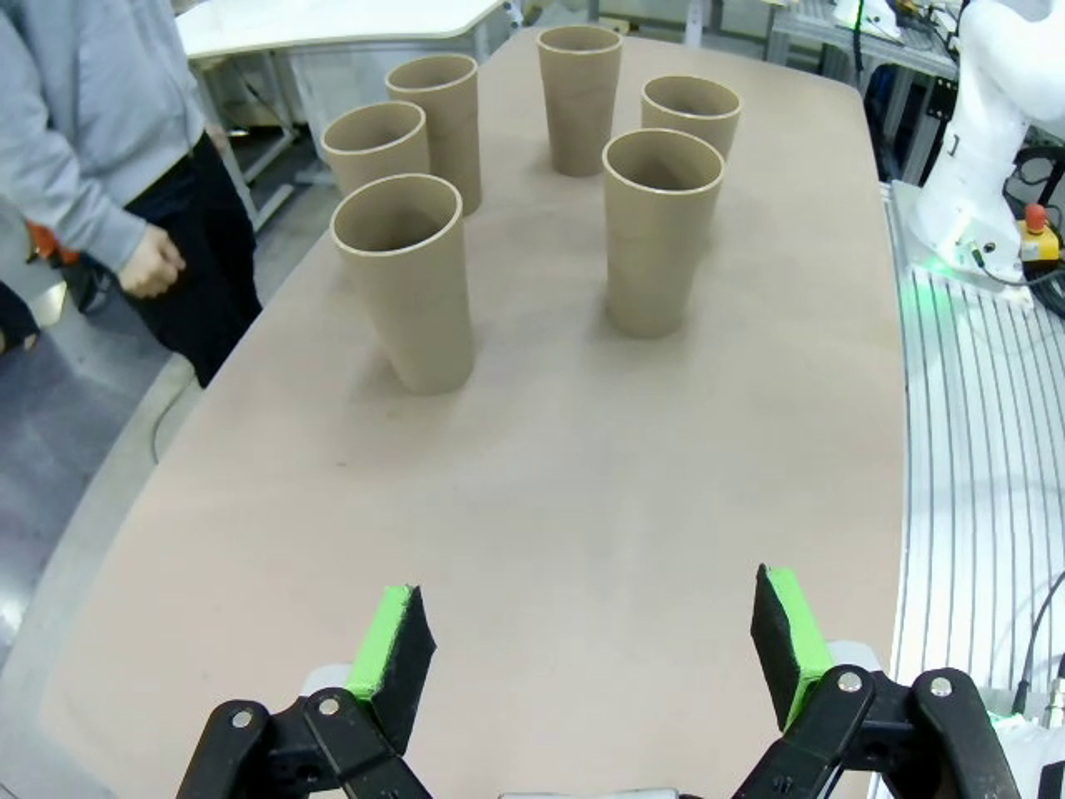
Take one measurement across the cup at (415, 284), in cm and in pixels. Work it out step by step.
Actual size ≈ 7.5 cm
Edge pixels: (356, 289), (465, 280)
Size in pixels = √((465 − 356)² + (289 − 280)²) = 109 px
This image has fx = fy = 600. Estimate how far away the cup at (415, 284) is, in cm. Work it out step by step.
Distance from the camera = focal length × actual size ÷ size in pixels = 600 × 7.5 ÷ 109 = 41.3 cm
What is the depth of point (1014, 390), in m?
0.632
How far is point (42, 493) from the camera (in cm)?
147.8
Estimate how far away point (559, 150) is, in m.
0.631
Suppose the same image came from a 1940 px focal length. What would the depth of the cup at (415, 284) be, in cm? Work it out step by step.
Distance from the camera = focal length × actual size ÷ size in pixels = 1940 × 7.5 ÷ 109 = 133.5 cm
